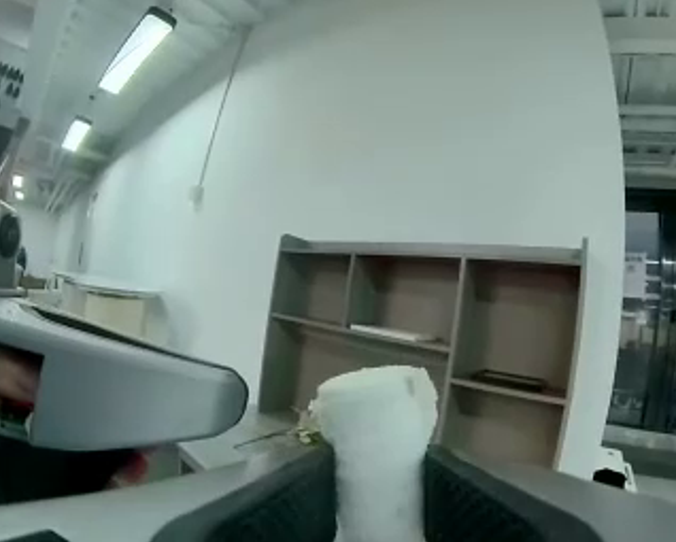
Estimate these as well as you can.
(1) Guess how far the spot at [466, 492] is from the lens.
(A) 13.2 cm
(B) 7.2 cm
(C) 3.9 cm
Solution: B
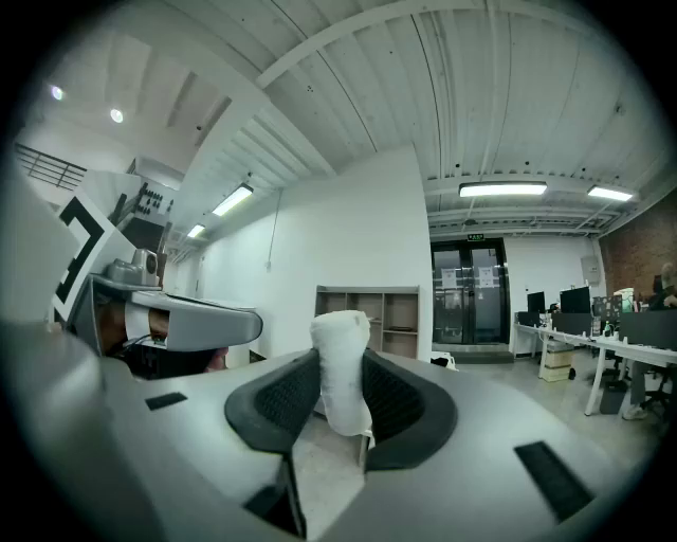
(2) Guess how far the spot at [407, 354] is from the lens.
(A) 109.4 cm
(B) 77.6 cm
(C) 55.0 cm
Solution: A
